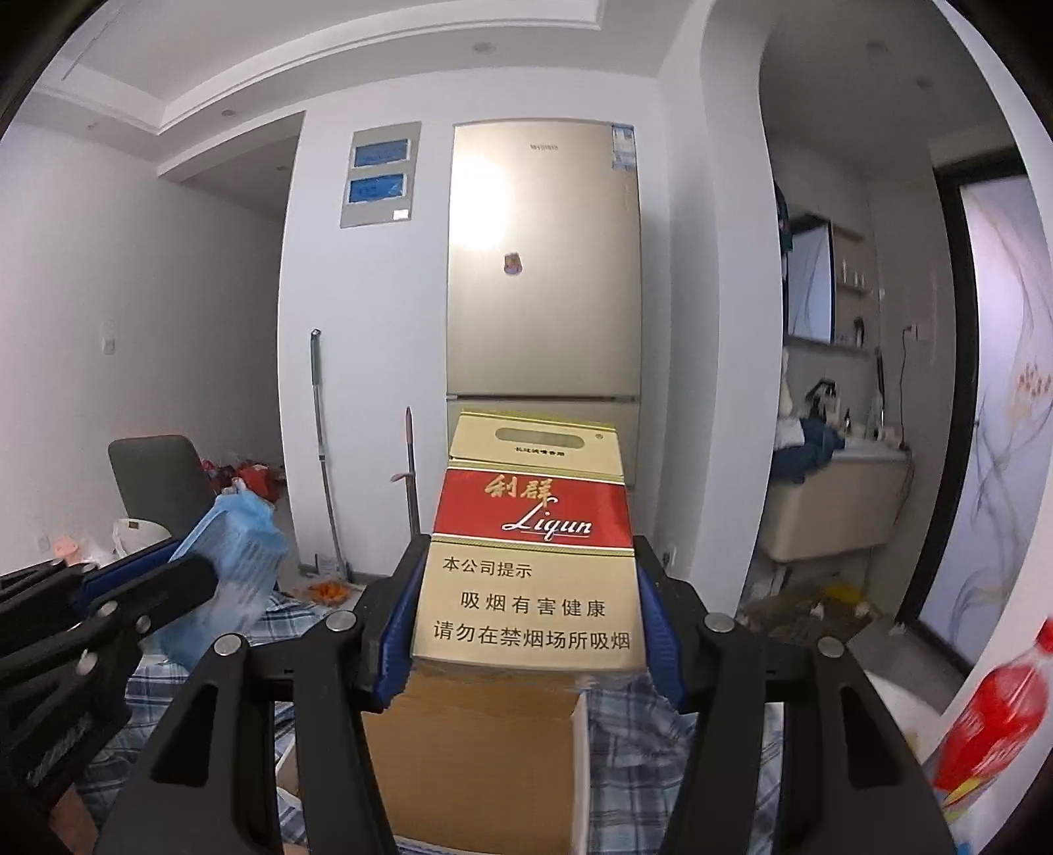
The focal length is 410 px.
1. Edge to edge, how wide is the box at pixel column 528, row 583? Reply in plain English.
Just about 2.1 inches.
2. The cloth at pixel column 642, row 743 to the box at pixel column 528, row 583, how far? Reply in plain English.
Somewhere around 13.3 inches.
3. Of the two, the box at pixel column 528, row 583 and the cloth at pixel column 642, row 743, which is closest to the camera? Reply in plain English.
The box is closer to the camera.
